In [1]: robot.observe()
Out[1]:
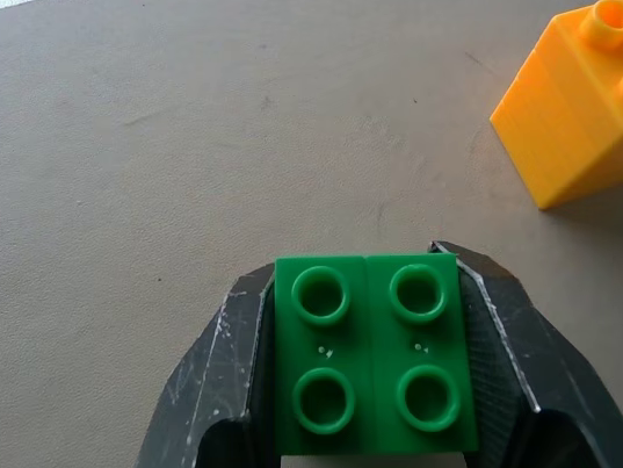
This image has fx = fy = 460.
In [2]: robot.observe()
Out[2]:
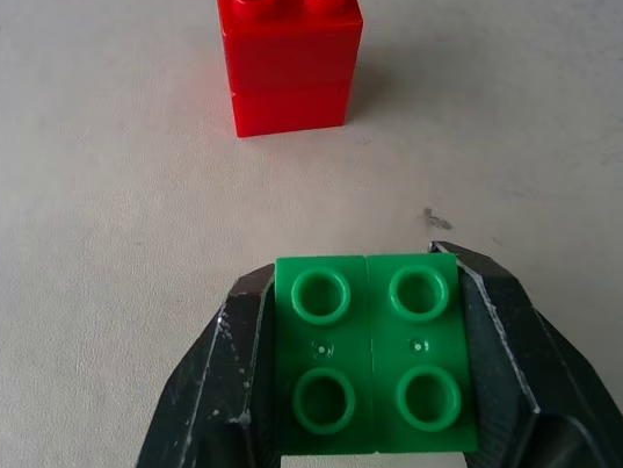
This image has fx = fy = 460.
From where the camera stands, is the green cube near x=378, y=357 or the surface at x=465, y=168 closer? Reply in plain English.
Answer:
The green cube near x=378, y=357 sits closer.
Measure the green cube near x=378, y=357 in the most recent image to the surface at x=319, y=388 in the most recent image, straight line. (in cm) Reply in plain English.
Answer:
About 1.1 centimetres apart.
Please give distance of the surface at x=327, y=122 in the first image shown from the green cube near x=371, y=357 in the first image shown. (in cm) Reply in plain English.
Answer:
approx 7.8 centimetres
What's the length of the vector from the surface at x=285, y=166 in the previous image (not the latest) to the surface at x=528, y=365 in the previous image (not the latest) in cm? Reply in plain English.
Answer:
roughly 8.4 centimetres
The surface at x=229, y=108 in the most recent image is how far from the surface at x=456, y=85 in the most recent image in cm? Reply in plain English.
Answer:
roughly 7.1 centimetres
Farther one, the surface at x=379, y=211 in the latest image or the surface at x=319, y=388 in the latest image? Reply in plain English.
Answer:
Farther: the surface at x=379, y=211 in the latest image
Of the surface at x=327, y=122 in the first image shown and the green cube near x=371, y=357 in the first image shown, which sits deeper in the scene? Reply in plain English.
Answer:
The surface at x=327, y=122 in the first image shown is further away.
